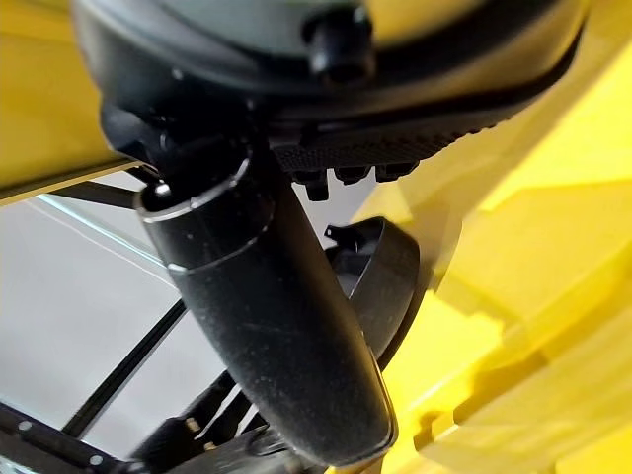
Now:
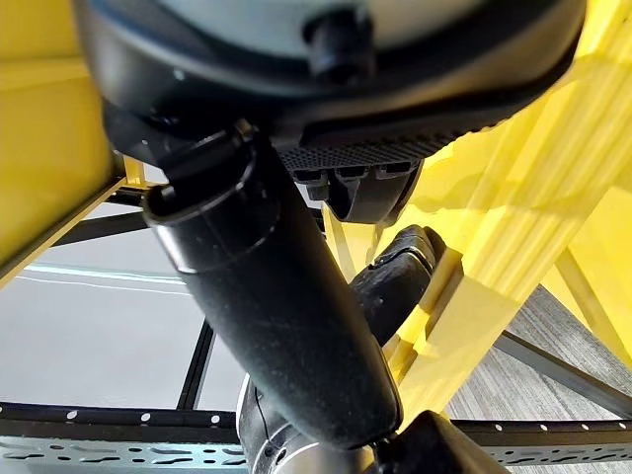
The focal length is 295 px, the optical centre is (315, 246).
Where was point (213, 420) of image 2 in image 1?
[93, 461]
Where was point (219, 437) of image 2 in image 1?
out of view
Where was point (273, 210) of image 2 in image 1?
on the gripper
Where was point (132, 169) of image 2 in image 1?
hidden
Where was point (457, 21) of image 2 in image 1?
on the gripper
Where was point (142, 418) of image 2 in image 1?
[22, 425]
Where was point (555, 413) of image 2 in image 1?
out of view
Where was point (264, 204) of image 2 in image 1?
on the gripper
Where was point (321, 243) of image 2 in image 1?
on the gripper
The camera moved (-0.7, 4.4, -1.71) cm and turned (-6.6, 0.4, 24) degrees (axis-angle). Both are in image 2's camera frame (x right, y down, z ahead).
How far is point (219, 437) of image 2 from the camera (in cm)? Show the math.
In image 1: out of view, so can't triangulate
Depth by eye ~ 25.6 cm
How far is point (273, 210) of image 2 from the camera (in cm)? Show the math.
In image 1: it moves with the camera, so can't triangulate
Depth by eye ~ 5.3 cm
